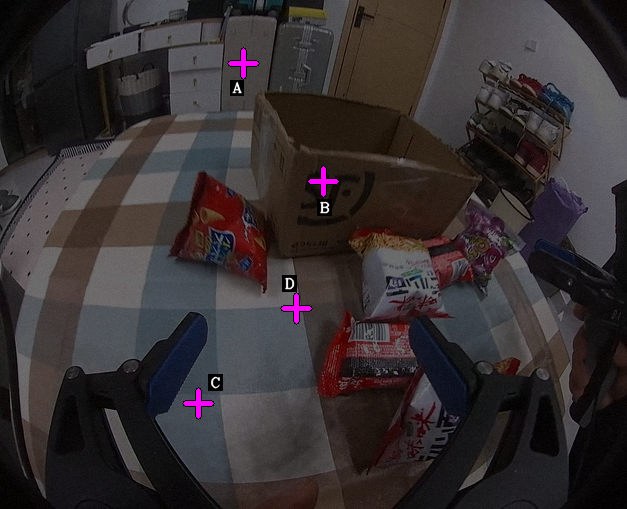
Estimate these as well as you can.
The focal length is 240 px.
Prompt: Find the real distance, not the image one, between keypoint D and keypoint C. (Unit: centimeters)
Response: 10.5

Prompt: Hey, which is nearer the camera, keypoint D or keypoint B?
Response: keypoint B

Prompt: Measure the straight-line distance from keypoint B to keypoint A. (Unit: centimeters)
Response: 151.7

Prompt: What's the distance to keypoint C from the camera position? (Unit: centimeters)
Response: 12.4

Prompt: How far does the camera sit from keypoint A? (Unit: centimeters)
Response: 113.2

